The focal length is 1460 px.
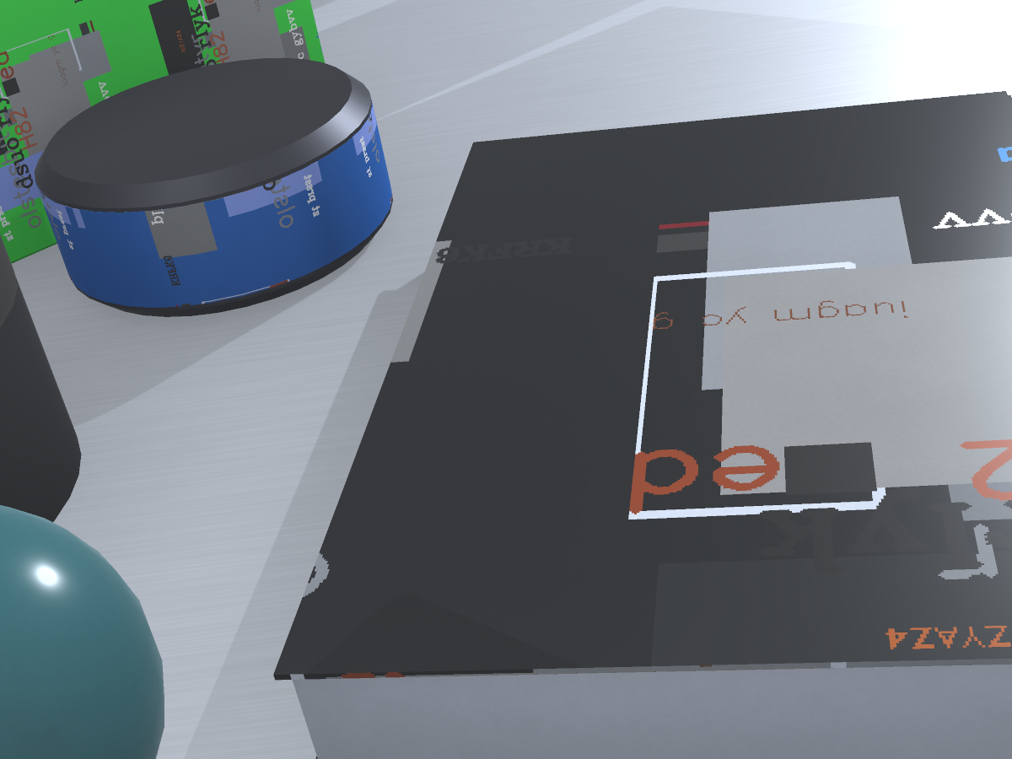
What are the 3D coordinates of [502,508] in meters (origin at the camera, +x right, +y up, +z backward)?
(-0.001, -0.020, -0.227)

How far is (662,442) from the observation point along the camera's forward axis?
9.25 inches

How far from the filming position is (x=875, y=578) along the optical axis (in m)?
0.200

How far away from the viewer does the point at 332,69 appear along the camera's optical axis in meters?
0.376

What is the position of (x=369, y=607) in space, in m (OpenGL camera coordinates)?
(-0.020, -0.033, -0.212)

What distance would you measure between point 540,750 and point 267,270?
166 millimetres

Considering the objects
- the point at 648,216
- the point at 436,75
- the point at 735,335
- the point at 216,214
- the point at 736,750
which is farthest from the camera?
the point at 436,75

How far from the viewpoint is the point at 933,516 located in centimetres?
20.9

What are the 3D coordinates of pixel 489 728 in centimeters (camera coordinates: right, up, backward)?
(-0.2, -4.9, -20.6)

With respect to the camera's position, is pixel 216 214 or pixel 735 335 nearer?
pixel 735 335

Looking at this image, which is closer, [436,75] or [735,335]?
[735,335]

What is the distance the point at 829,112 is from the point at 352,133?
111mm

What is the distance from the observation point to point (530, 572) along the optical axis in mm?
213

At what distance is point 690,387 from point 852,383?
27 mm

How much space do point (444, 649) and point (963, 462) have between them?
3.25 inches

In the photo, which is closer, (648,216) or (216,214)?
(648,216)

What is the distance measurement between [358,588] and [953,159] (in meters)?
0.163

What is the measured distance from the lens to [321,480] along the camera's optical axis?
281 mm

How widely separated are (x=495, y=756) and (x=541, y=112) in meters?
0.250

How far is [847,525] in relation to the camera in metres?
0.210

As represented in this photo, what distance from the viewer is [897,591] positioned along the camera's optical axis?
197 millimetres

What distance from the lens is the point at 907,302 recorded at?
0.259m

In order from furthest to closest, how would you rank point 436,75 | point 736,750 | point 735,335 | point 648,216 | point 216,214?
point 436,75 → point 216,214 → point 648,216 → point 735,335 → point 736,750
